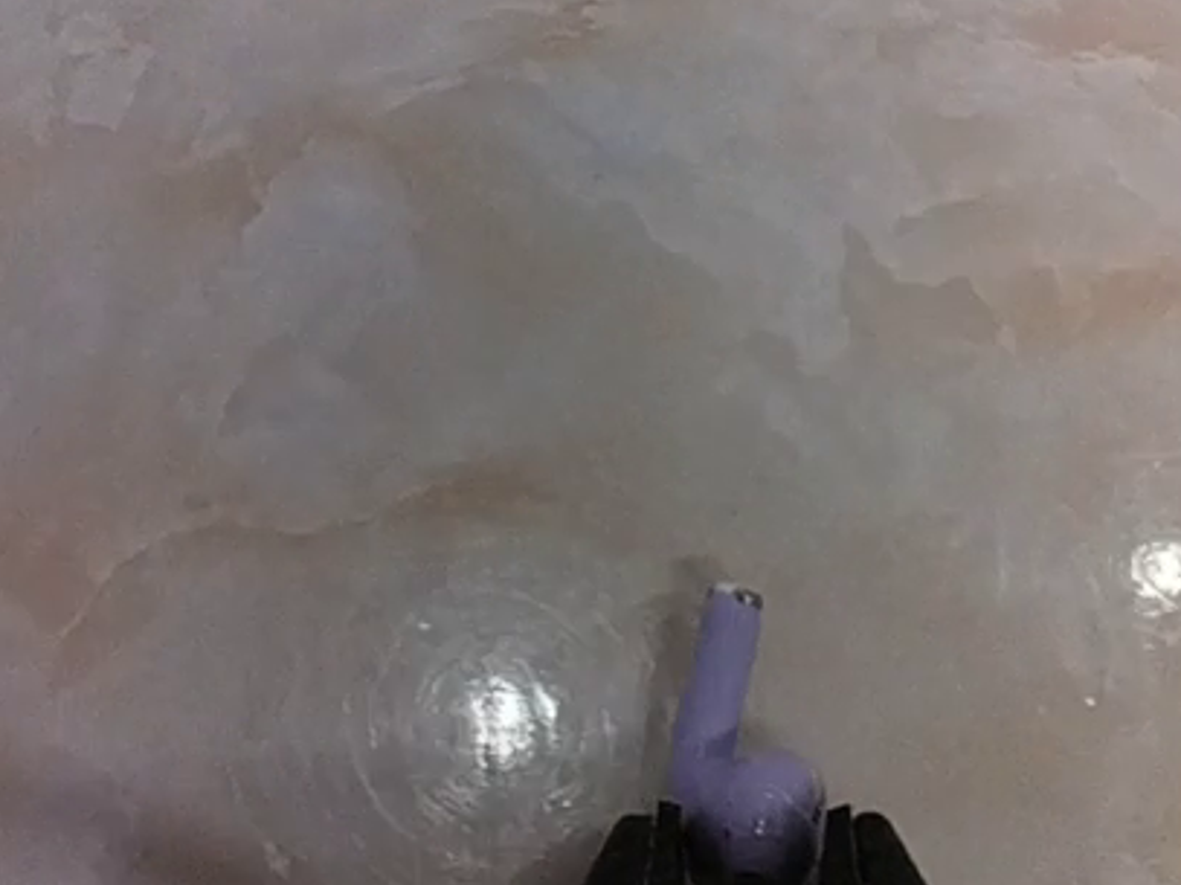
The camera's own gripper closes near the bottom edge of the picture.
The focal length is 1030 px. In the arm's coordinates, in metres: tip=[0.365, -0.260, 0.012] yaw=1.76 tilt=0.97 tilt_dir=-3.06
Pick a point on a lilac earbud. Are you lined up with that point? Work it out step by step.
Lilac earbud: at (738, 764)
Spot straight below the gripper: (753, 854)
Gap right in the picture ≈ -0.001 m
Gap up in the picture ≈ 0.009 m
Picture right, in the arm's axes = (cos(yaw), sin(yaw)) = (cos(1.76), sin(1.76)) = (-0.188, 0.982)
Picture up, in the arm's axes = (-sin(yaw), cos(yaw)) = (-0.982, -0.188)
Move = gap right × picture right + gap up × picture up = -0.001 × (-0.188, 0.982) + 0.009 × (-0.982, -0.188) = (-0.009, -0.003) m
New position = tip + move = (0.365, -0.260) + (-0.009, -0.003) = (0.356, -0.263) m
Distance to move = √((-0.009)² + (-0.003)²) = 0.009 m
Lined up (within 0.02 m)? 0.009 < 0.02, so yes
